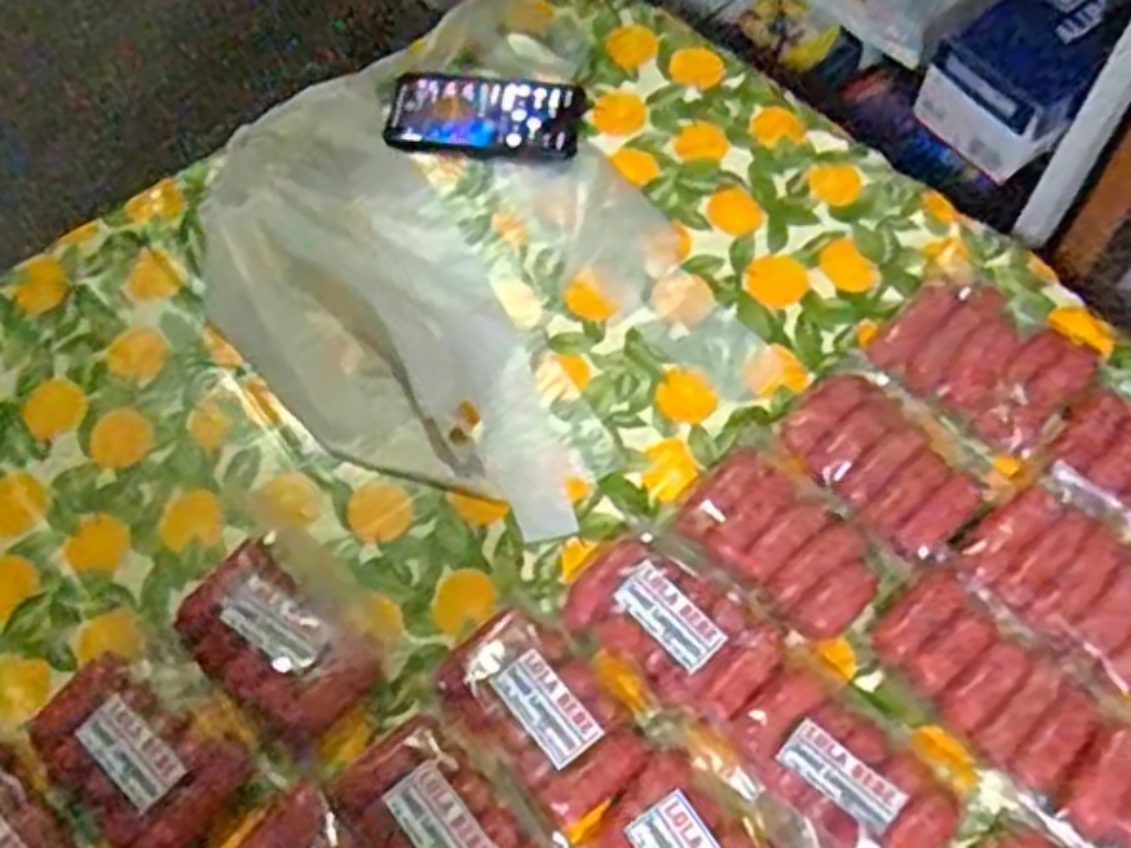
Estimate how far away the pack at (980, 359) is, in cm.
84.3
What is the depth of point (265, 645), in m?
0.744
